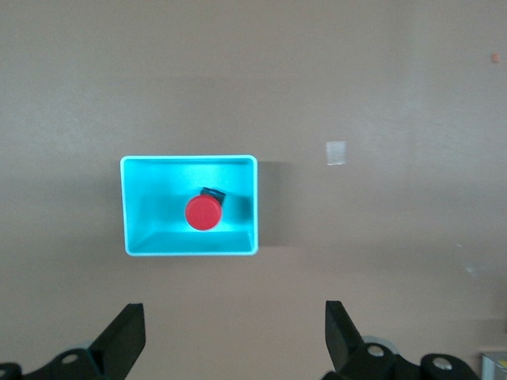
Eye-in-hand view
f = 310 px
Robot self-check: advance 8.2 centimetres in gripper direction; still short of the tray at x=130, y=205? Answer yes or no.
yes
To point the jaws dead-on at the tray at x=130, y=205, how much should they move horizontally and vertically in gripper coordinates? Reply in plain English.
To center the tray at x=130, y=205 on the tool axis, the gripper moves 5.0 inches to the left and 1.3 inches up.
